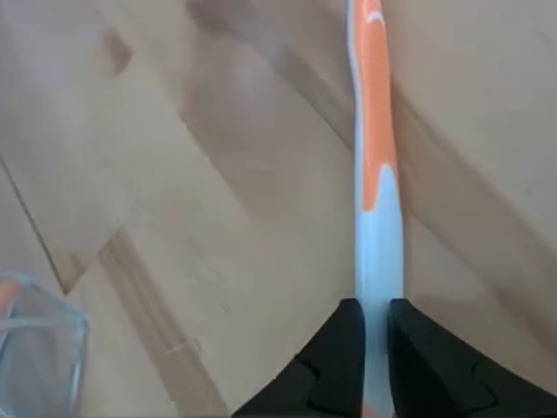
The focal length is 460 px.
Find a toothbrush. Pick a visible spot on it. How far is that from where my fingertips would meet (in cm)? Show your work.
Where the fingertips would meet: at (383, 324), depth ~ 10.9 cm
Toothbrush: at (378, 204), depth ~ 11.0 cm
Forward = object depth - fingertip depth = 11.0 - 10.9 = 0.1 cm
Right of the fingertips ~ -0.1 cm
Down from the fingertips ~ -2.9 cm
Straight-line distance = sqrt(forward**2 + right**2 + down**2) = sqrt(0.1**2 + (-0.1)**2 + (-2.9)**2) = 2.9 cm
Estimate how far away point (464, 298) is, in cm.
10.4
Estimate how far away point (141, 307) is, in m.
0.146
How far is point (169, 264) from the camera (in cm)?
14.1
